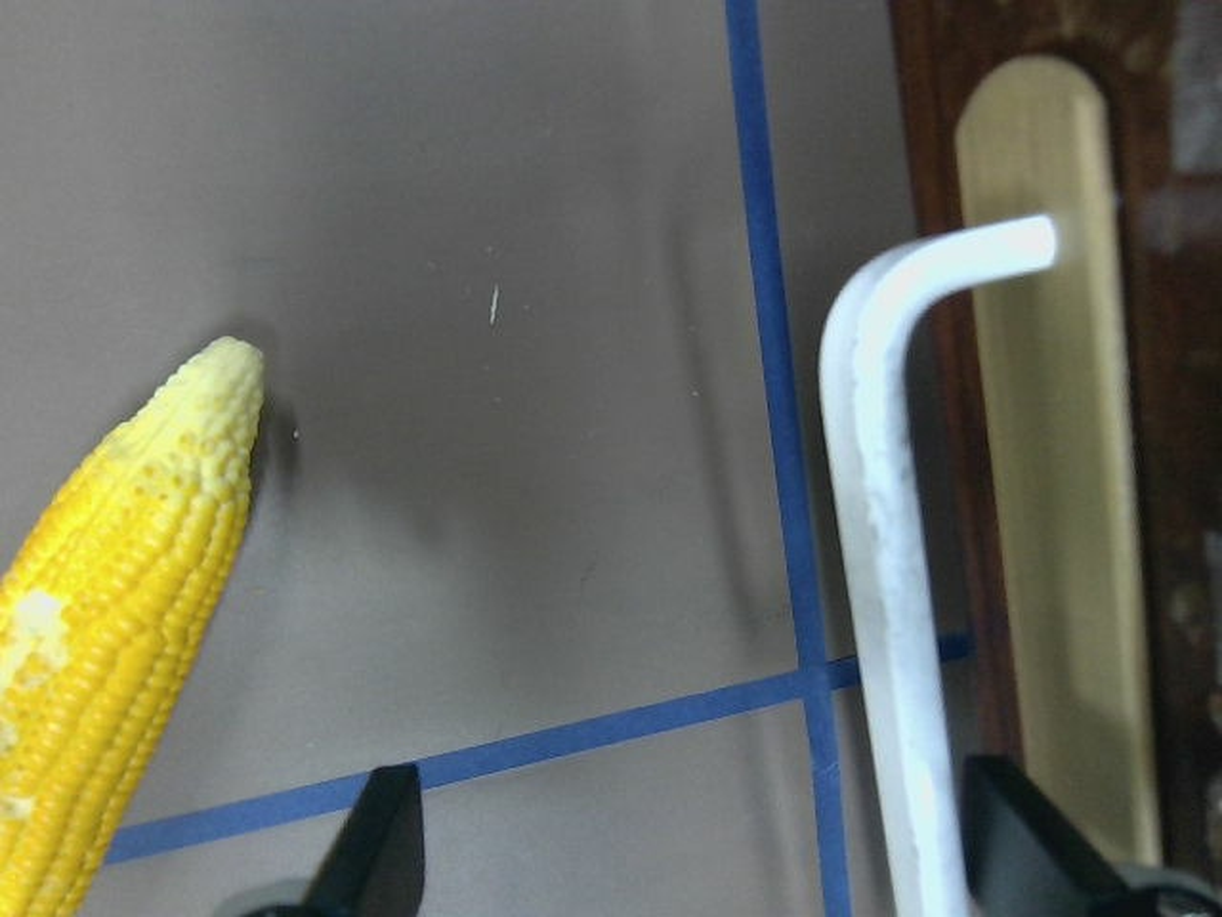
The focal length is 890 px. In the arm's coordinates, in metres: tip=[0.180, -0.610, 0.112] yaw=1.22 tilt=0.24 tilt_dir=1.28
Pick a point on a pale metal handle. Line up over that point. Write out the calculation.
Pale metal handle: pixel (888, 574)
Spot straight below the gripper: (572, 617)
Error right in the image ≈ 0.019 m
Error up in the image ≈ 0.045 m
Image right, in the arm's axes = (cos(yaw), sin(yaw)) = (cos(1.22), sin(1.22)) = (0.344, 0.939)
Image up, in the arm's axes = (-sin(yaw), cos(yaw)) = (-0.939, 0.344)
Move = error right · image right + error up · image up = 0.019 · (0.344, 0.939) + 0.045 · (-0.939, 0.344) = (-0.036, 0.033) m
Goal = tip + move = (0.180, -0.610) + (-0.036, 0.033) = (0.144, -0.577) m
Length of the move = √((-0.036)² + 0.033²) = 0.049 m
Lined up before the move (within 0.02 m)? 0.049 ≥ 0.02, so no
